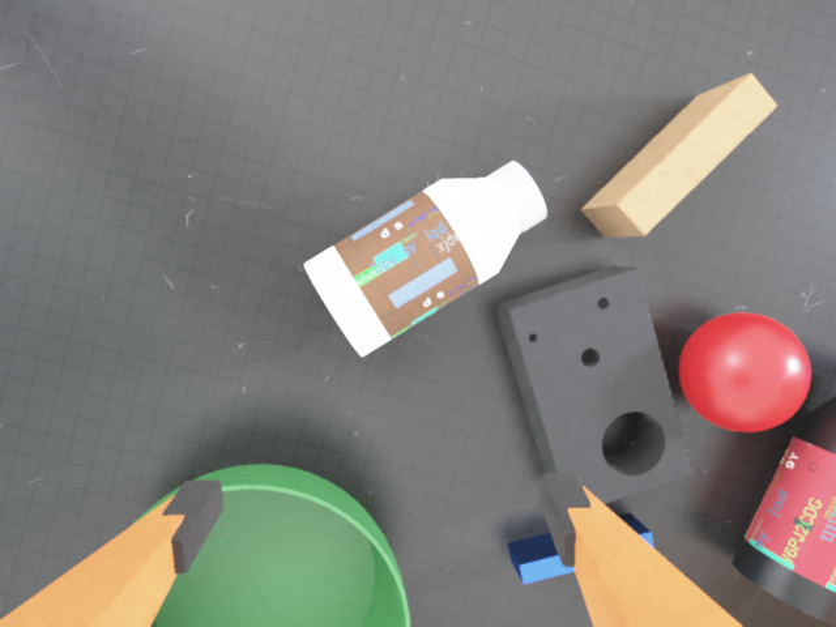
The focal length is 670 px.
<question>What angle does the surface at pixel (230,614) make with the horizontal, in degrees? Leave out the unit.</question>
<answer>0</answer>
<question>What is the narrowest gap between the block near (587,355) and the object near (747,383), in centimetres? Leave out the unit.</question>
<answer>0.8</answer>
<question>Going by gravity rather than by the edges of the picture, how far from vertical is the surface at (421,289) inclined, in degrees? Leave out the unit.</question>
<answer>65</answer>
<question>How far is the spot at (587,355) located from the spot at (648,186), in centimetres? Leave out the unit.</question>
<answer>8.4</answer>
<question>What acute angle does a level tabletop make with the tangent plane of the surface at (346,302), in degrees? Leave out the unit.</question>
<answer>4</answer>
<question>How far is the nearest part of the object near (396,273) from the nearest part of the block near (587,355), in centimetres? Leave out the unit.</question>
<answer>1.7</answer>
